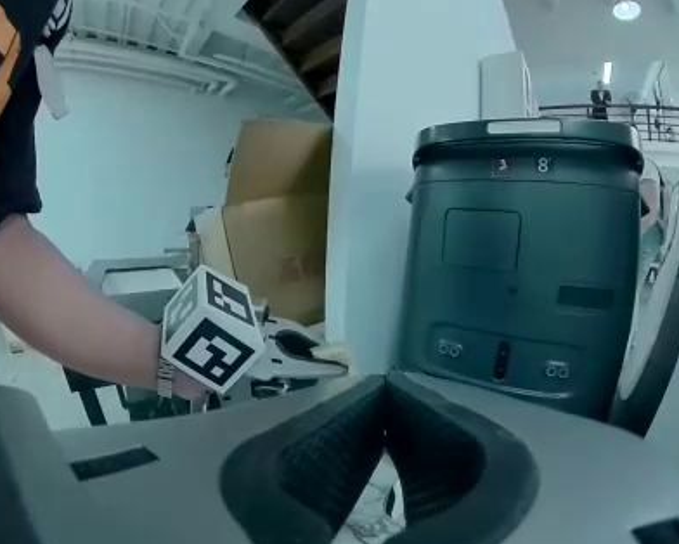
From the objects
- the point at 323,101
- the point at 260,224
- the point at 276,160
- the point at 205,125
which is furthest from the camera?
the point at 205,125

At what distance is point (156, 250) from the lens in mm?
2914

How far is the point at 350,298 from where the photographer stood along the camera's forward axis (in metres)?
0.774

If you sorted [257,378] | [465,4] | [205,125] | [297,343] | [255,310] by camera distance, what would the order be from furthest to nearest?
[205,125] > [465,4] > [297,343] > [255,310] > [257,378]

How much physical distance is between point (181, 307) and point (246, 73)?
3.352 m

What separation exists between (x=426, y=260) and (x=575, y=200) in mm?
347

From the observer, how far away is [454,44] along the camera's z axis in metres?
0.933

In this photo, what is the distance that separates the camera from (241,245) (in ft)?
2.605

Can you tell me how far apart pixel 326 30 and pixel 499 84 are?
1.368 metres

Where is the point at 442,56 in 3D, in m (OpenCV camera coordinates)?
(0.430, -0.972, 0.876)

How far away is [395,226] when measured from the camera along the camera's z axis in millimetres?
852

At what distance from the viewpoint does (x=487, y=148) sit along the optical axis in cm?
42.5

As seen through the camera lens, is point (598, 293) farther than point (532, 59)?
No

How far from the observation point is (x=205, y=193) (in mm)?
3114

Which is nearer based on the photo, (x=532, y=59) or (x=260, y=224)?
(x=260, y=224)

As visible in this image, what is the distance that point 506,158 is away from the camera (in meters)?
0.422

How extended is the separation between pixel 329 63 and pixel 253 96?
187.6 centimetres

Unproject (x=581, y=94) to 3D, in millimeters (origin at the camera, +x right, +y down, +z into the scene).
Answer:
(4487, -3351, 2930)

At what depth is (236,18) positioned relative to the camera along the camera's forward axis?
1.554m

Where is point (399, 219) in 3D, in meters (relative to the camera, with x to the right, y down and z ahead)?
(0.203, -0.181, 0.863)

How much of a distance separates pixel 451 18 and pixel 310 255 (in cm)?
136.5

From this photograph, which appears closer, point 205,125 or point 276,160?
point 276,160

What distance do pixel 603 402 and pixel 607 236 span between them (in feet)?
1.240
